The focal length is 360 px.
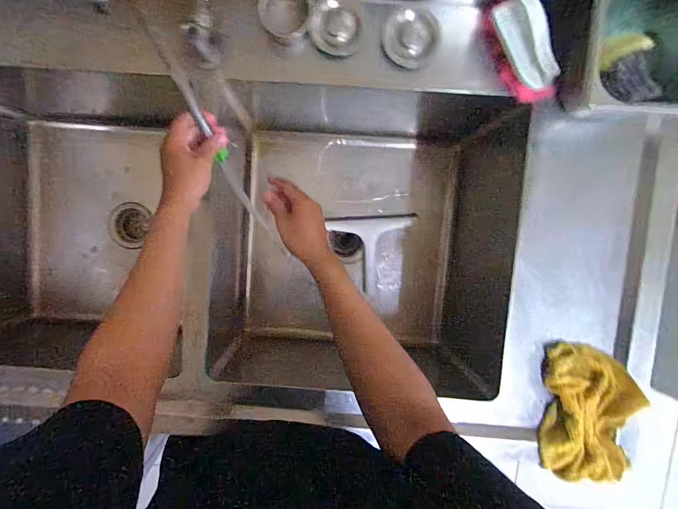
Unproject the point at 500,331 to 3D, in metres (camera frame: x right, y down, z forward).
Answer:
(0.274, 0.133, 0.644)

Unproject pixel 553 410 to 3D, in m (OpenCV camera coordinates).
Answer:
(0.353, 0.260, 0.627)

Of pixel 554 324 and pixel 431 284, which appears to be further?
pixel 431 284

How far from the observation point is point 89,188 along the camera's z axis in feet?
2.90

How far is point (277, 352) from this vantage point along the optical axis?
754 mm

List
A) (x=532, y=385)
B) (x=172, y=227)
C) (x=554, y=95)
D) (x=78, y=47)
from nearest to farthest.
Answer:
(x=172, y=227) < (x=554, y=95) < (x=532, y=385) < (x=78, y=47)

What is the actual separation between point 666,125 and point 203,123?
0.70 m

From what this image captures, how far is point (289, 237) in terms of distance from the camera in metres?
0.51

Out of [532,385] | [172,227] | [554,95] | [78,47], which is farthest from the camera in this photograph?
[78,47]

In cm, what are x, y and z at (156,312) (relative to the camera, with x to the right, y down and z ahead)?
(-22.2, 7.1, 41.6)

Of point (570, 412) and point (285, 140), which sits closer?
point (570, 412)

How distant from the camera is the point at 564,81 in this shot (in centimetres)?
57.5

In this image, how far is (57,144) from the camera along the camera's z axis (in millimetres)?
828

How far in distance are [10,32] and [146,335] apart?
71.5 cm

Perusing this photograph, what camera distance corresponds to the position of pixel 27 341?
0.85 meters

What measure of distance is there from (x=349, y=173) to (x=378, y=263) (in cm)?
23.2

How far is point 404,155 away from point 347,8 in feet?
1.16

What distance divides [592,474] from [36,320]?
123.7cm

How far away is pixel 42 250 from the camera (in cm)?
84.3

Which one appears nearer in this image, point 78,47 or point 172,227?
point 172,227

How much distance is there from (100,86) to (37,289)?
1.721 ft

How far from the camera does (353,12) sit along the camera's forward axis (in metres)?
0.56

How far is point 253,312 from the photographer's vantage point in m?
0.88
